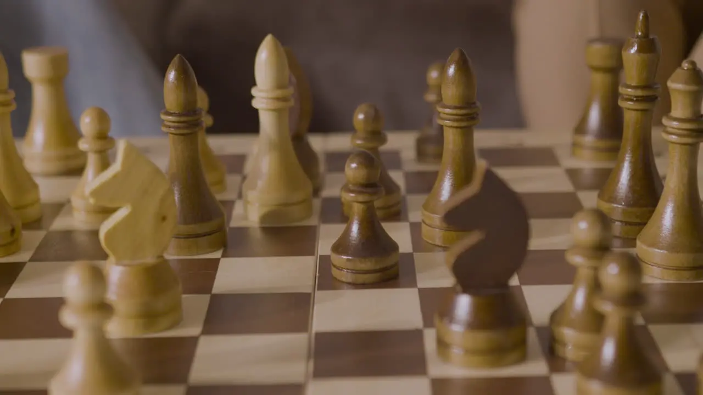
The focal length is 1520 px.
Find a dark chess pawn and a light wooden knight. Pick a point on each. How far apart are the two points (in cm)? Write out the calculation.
Dark chess pawn: pixel (363, 229), depth ~ 50.4 cm
Light wooden knight: pixel (138, 244), depth ~ 46.1 cm
Difference across the image ~ 6.9 cm
Depth difference = 50.4 - 46.1 = 4.3 cm
Straight-line distance = sqrt(difference across the image**2 + depth difference**2) = sqrt(6.9**2 + 4.3**2) = 8.1 cm
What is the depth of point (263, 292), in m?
0.498
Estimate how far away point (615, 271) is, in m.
0.410
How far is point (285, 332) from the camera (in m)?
0.468
